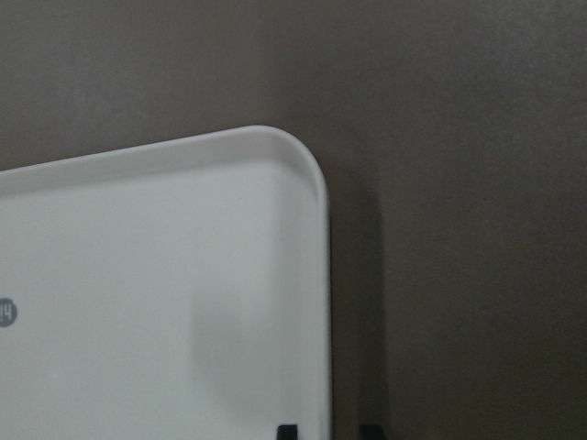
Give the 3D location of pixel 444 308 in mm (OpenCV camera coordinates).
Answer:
(52, 31, 146)

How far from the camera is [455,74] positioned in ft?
0.514

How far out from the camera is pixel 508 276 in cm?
14.0

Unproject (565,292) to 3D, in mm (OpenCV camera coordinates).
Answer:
(85, 23, 132)

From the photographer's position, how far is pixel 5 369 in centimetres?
22.4

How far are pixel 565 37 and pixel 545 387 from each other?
4.54 inches

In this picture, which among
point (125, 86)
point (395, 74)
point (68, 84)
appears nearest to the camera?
point (395, 74)

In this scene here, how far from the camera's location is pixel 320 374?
15.8cm

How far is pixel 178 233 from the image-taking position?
199 mm

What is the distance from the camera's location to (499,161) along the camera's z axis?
0.146m

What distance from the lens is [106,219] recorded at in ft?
0.714

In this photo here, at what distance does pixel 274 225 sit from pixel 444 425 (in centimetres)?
9.6

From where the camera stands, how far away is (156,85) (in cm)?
22.2

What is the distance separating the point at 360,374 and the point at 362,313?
0.022m

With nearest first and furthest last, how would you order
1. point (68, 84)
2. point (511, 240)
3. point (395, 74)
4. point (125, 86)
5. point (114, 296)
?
point (511, 240)
point (395, 74)
point (114, 296)
point (125, 86)
point (68, 84)

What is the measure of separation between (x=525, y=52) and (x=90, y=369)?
22.9 centimetres

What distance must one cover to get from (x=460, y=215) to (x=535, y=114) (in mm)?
42

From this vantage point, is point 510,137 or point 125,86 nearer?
point 510,137

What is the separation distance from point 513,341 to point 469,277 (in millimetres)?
24

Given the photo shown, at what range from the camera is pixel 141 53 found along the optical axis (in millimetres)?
230

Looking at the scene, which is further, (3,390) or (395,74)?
(3,390)

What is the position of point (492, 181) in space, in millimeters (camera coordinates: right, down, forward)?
(68, -13, 146)

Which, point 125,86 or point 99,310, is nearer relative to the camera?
point 99,310
